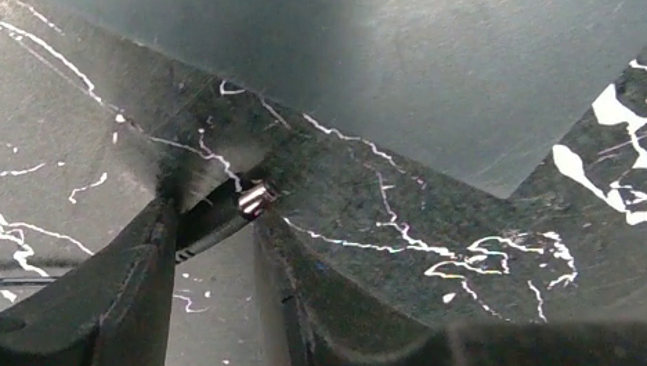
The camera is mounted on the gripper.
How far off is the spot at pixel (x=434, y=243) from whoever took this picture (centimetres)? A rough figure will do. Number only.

16

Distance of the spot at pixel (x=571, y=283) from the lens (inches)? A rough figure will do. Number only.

7

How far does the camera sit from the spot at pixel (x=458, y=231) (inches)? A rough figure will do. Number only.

6

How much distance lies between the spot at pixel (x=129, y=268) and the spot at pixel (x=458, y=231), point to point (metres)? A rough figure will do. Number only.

0.09

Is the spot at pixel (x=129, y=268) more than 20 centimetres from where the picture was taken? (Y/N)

N

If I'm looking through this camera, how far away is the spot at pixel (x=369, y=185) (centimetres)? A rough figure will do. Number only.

15

